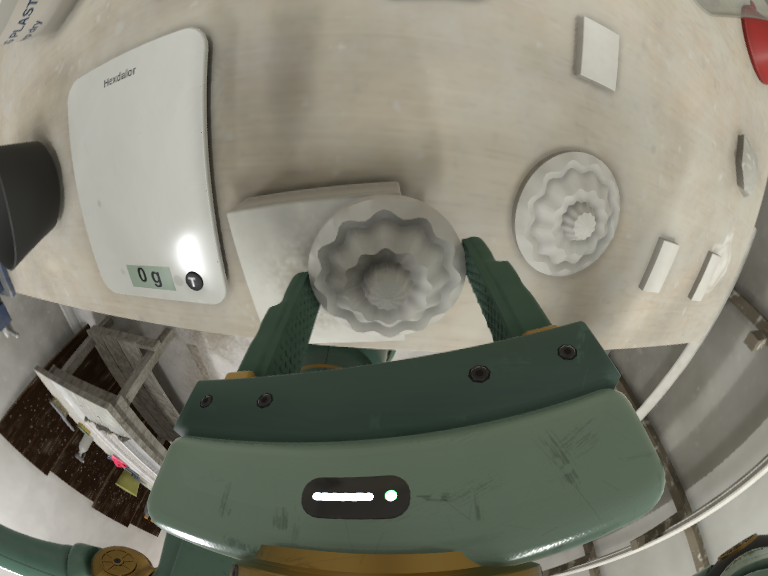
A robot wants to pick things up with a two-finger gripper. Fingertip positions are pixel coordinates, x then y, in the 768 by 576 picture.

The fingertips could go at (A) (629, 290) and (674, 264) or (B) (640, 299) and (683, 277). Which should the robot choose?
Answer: A

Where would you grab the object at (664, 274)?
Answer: [[632, 274], [679, 254]]

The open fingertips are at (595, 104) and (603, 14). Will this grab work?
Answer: Yes

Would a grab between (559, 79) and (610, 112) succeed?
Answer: No

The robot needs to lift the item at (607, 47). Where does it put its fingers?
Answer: [[564, 40], [622, 68]]

